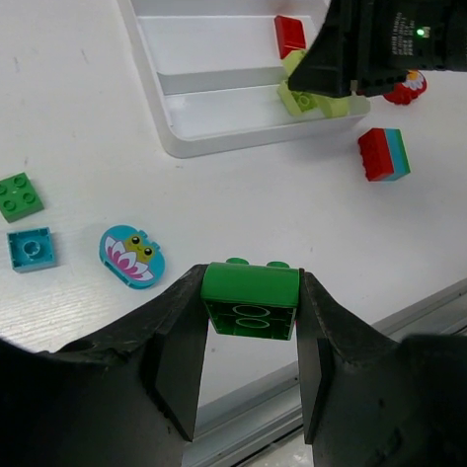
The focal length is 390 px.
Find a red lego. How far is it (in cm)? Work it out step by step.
Location: (290, 35)
Endpoints: (276, 37), (304, 33)
Span in the image = √((304 - 276)² + (37 - 33)²) = 28 px
Real span ≈ 3.6 cm
Depth = focal length · real span / span in the image = 390 · 3.6 / 28 = 50.1 cm
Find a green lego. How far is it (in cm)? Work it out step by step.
Location: (14, 194)
Endpoints: (6, 178), (25, 216)
Span in the image = √((25 - 6)² + (216 - 178)²) = 42 px
Real span ≈ 3.5 cm
Depth = focal length · real span / span in the image = 390 · 3.5 / 42 = 32.5 cm
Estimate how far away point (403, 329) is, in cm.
49.3
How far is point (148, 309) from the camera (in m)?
0.099
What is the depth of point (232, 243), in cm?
42.0
